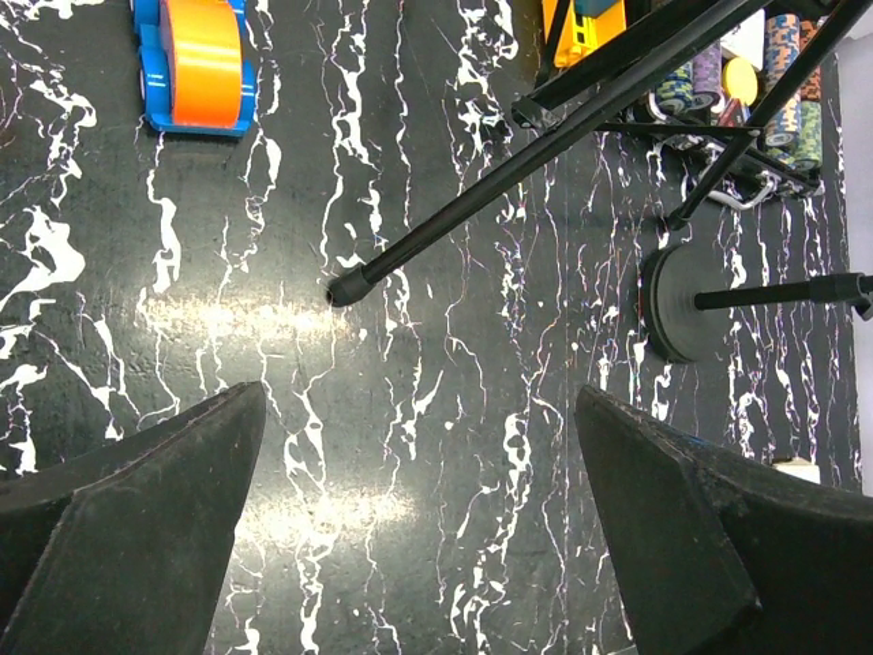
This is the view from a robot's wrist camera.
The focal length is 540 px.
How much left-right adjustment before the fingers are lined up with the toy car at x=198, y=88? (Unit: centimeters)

Estimate: 11.2 cm left.

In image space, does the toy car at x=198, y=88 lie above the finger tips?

Yes.

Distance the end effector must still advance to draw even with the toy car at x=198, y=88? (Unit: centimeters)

Something like 18.0 cm.

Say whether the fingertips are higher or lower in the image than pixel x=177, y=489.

The fingertips are higher in the image.

